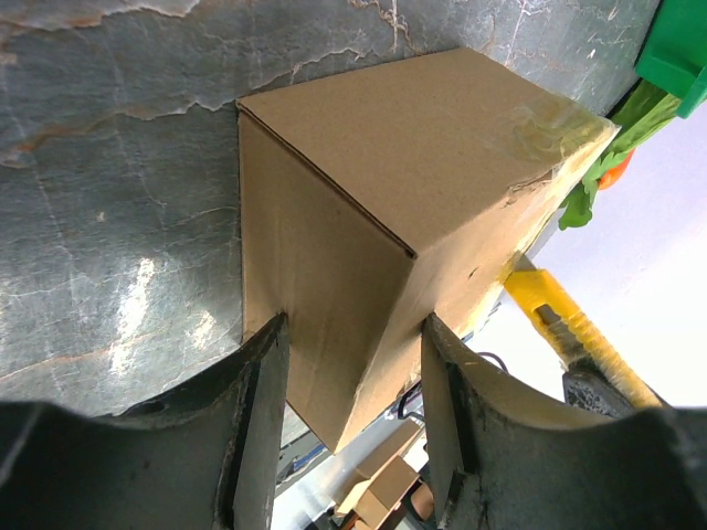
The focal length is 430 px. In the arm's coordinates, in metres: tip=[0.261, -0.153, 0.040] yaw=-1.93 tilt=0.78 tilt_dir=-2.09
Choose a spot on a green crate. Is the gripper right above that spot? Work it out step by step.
Green crate: pixel (674, 57)
Going straight down, the gripper lands at: (353, 322)
Gap right in the image ≈ 0.356 m
Gap up in the image ≈ -0.051 m (as if seen from straight overhead; perspective puts the point's pixel above the landing spot)
Image right, in the arm's axes = (cos(yaw), sin(yaw)) = (cos(-1.93), sin(-1.93)) = (-0.352, -0.936)
Image up, in the arm's axes = (-sin(yaw), cos(yaw)) = (0.936, -0.352)
Move = gap right × image right + gap up × image up = 0.356 × (-0.352, -0.936) + (-0.051) × (0.936, -0.352) = (-0.173, -0.315) m
New position = tip + move = (0.261, -0.153) + (-0.173, -0.315) = (0.088, -0.468) m
Distance to move = √((-0.173)² + (-0.315)²) = 0.359 m
Lined up (within 0.02 m)? 0.359 ≥ 0.02, so no
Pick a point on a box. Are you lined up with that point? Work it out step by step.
Box: pixel (399, 181)
Going straight down, the gripper lands at: (353, 322)
Gap right in the image ≈ 0.008 m
Gap up in the image ≈ 0.067 m
Image right, in the arm's axes = (cos(yaw), sin(yaw)) = (cos(-1.93), sin(-1.93)) = (-0.352, -0.936)
Image up, in the arm's axes = (-sin(yaw), cos(yaw)) = (0.936, -0.352)
Move = gap right × image right + gap up × image up = 0.008 × (-0.352, -0.936) + 0.067 × (0.936, -0.352) = (0.060, -0.031) m
New position = tip + move = (0.261, -0.153) + (0.060, -0.031) = (0.321, -0.184) m
Distance to move = √(0.060² + (-0.031)²) = 0.068 m
Lined up (within 0.02 m)? 0.068 ≥ 0.02, so no
